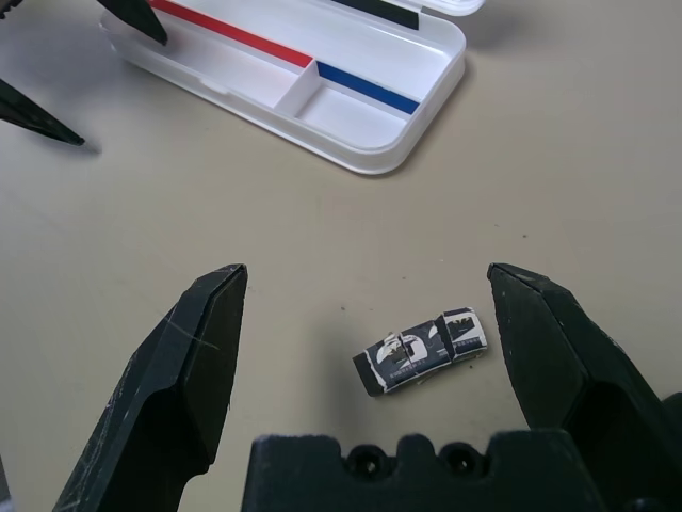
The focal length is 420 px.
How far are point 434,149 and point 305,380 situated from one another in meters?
0.11

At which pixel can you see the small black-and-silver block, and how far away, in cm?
(422, 351), 14.3 cm

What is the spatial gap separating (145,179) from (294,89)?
0.09 meters

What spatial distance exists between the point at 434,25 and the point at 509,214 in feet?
0.34

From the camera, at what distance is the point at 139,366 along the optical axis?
0.08 m

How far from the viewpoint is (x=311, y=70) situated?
0.666ft

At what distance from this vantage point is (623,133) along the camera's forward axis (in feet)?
0.57

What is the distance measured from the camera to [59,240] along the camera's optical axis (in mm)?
202

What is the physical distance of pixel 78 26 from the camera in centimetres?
26.4

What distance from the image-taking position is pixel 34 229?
8.14 inches

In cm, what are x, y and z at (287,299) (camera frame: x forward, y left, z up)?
(17.1, 1.9, -1.8)

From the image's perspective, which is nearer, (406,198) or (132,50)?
(406,198)

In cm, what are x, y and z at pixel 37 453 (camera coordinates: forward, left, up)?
(16.2, 11.5, -7.7)

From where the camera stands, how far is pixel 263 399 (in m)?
0.16

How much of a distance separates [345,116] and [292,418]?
137mm

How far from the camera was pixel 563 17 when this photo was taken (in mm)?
202

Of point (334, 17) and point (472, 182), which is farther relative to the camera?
point (334, 17)

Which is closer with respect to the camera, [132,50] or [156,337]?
[156,337]
